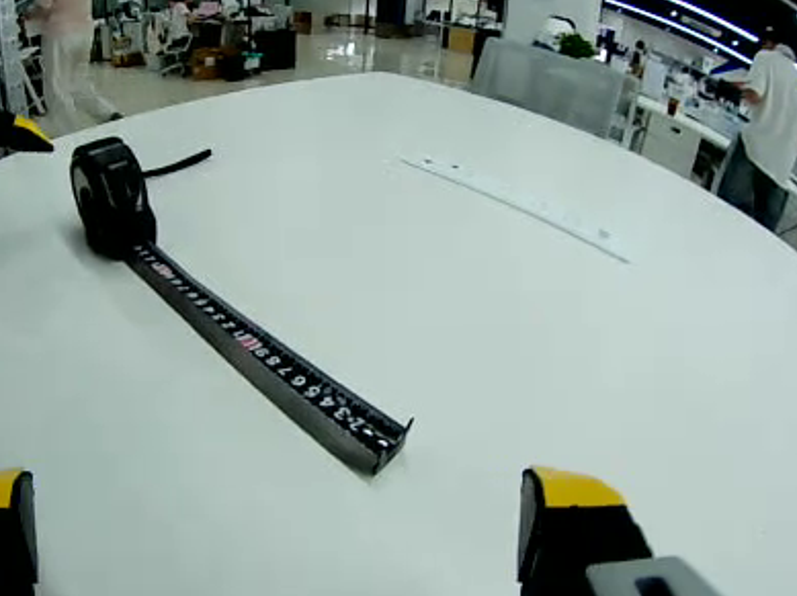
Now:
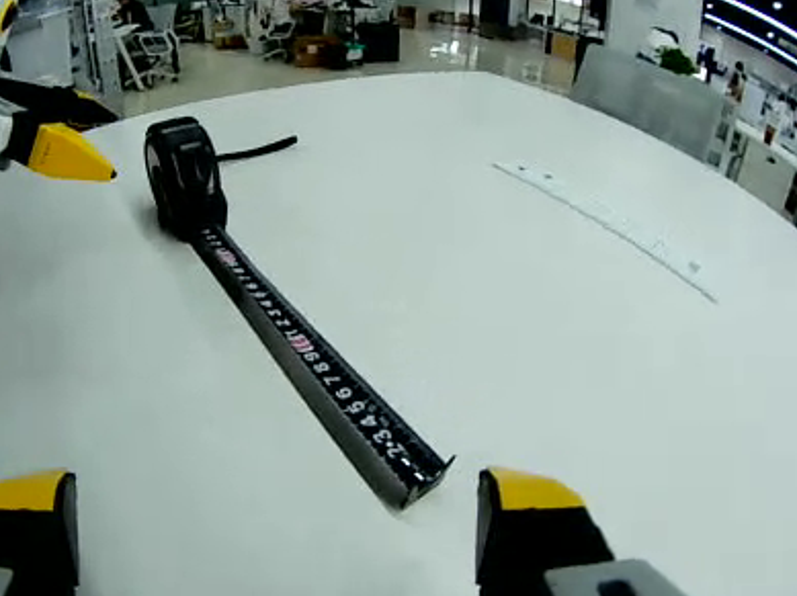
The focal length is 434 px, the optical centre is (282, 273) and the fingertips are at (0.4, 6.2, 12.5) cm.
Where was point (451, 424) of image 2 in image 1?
[398, 398]
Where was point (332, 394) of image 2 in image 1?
[289, 383]
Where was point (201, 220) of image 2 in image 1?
[133, 237]
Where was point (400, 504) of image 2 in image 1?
[371, 470]
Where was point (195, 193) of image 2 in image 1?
[125, 211]
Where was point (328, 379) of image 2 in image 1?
[282, 370]
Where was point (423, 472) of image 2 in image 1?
[386, 438]
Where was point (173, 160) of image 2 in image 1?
[102, 180]
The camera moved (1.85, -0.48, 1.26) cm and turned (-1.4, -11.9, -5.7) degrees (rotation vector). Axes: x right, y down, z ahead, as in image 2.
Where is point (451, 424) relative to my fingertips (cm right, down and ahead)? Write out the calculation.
Same point in image 1: (398, 398)
Lens distortion: too large to triangulate
Depth by eye ≈ 19.7 cm
Right of the camera ≈ 8.5 cm
Down from the camera ≈ 7.7 cm
Offset = (right, down, depth) − fingertips = (8.5, 7.7, 19.7) − (0.4, 6.2, 12.5) = (8.1, 1.5, 7.2) cm
Between the fingers? no
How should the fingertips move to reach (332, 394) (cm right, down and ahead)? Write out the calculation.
Same point in image 1: (289, 383)
Lens distortion: too large to triangulate
Depth by eye ≈ 20.4 cm
Right of the camera ≈ 2.5 cm
Down from the camera ≈ 5.9 cm
Offset = (right, down, depth) − fingertips = (2.5, 5.9, 20.4) − (0.4, 6.2, 12.5) = (2.1, -0.3, 7.9) cm
Between the fingers? no
